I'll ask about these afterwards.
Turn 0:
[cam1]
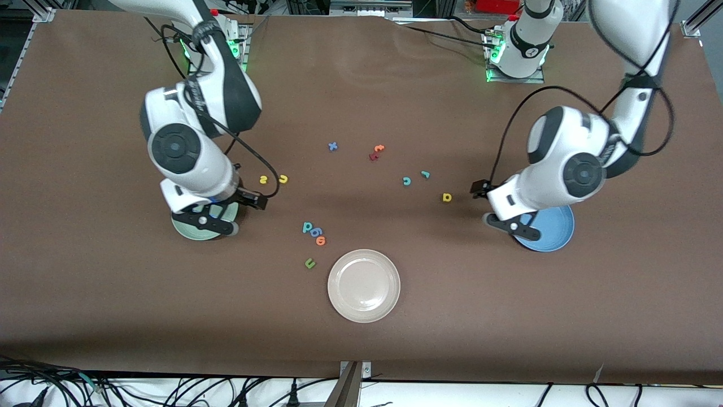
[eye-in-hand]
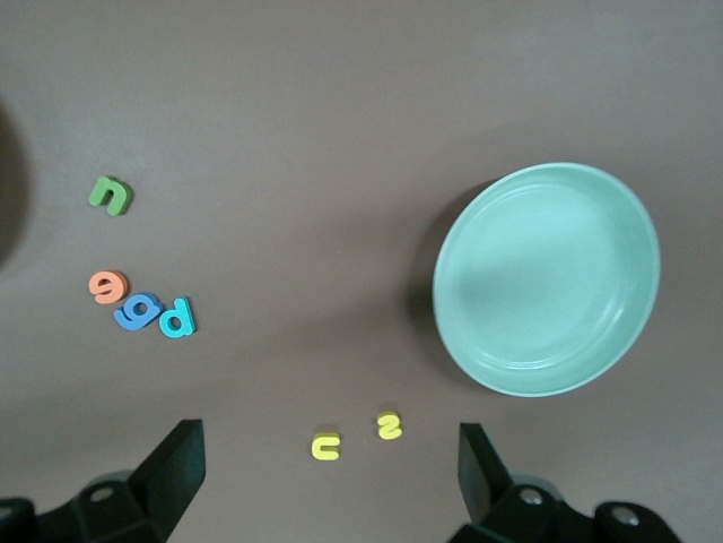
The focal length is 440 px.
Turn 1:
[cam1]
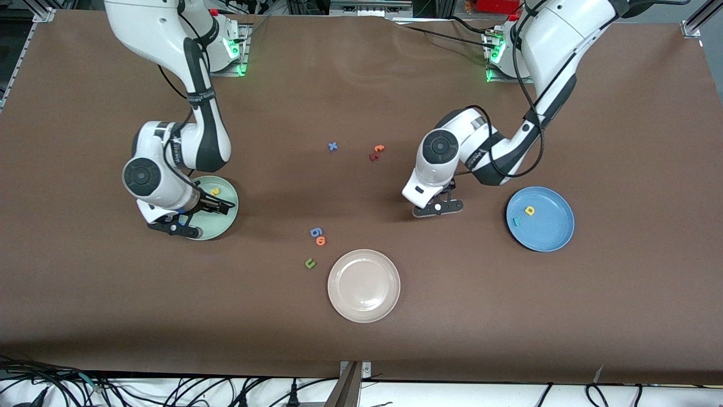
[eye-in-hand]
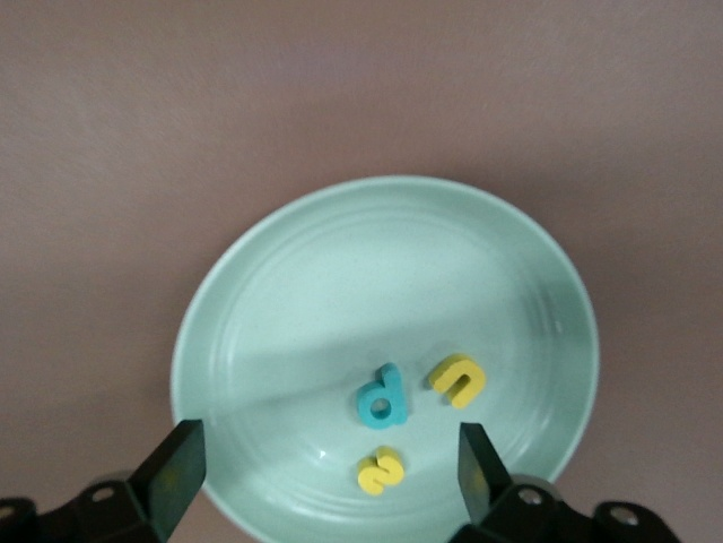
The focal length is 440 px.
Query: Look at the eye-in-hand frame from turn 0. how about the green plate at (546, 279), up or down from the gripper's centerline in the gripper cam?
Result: up
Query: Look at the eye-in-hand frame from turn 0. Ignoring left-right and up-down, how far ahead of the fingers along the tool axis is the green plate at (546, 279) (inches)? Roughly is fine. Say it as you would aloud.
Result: nine inches
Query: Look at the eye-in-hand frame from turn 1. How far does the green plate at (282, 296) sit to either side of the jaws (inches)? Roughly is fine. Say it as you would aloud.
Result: left by one inch
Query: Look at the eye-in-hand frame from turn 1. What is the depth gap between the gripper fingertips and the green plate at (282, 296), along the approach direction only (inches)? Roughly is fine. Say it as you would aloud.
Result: two inches
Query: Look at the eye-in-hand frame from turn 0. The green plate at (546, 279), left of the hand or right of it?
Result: right
